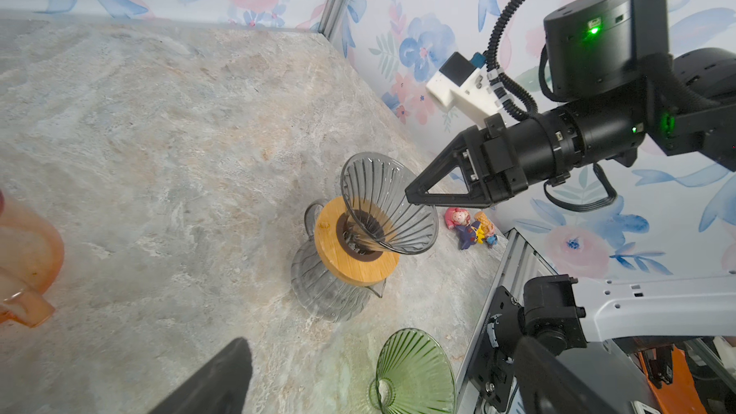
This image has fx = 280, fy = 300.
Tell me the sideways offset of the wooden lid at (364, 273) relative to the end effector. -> Left 2.0 centimeters
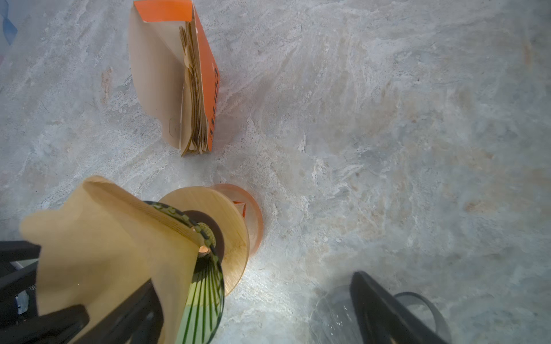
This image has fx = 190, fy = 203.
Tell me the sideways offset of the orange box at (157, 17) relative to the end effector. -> Left 9.2 centimeters
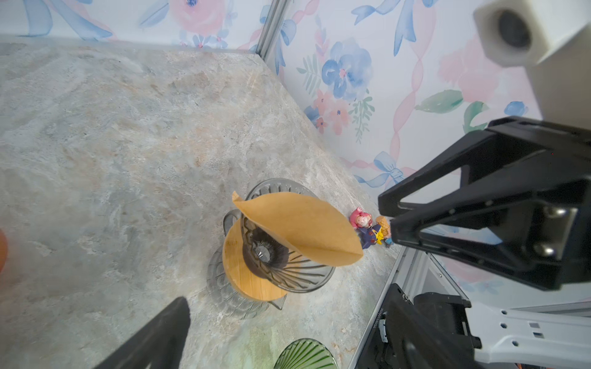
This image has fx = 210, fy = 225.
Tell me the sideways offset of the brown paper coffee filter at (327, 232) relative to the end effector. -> Right 3.4 centimeters
